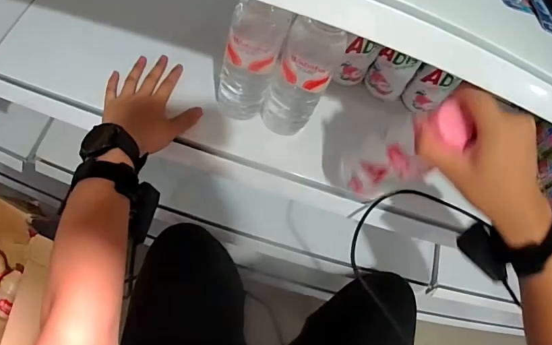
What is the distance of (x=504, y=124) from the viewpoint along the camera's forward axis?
28.9 cm

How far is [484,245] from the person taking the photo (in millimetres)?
363

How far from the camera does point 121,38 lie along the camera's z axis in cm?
56.7

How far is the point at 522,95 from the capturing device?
28.3 cm

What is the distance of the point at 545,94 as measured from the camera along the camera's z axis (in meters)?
0.281

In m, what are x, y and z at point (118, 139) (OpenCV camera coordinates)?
(-0.163, -0.032, 0.406)

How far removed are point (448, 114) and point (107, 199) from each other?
1.023 ft

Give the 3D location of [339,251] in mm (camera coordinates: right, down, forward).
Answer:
(130, 162, 830)

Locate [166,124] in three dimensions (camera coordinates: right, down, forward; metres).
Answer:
(-0.135, -0.058, 0.499)

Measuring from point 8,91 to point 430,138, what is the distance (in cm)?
55.6

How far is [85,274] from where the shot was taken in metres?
0.308

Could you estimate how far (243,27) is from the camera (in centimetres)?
43.9

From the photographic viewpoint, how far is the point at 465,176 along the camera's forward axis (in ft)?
1.018

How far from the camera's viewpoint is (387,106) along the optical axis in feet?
2.105
